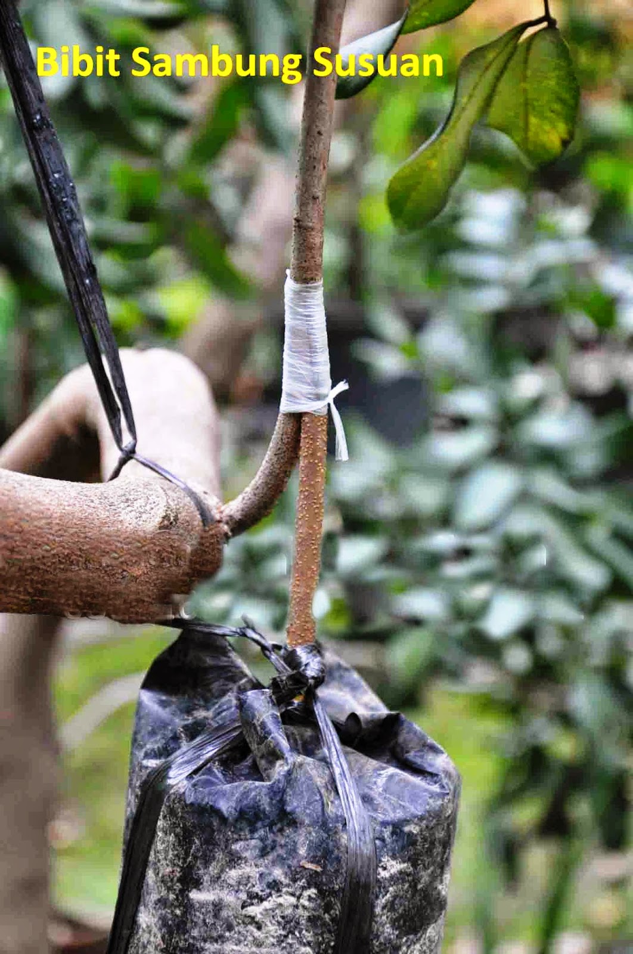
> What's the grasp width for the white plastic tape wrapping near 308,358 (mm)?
Roughly 16 millimetres.
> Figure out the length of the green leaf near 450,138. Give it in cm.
That's around 9.1 centimetres.
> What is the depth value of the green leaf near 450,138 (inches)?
Looks like 24.1 inches.
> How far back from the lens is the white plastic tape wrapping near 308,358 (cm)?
Looks like 54.9 centimetres.
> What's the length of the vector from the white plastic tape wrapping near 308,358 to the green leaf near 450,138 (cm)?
I get 12.3 centimetres.
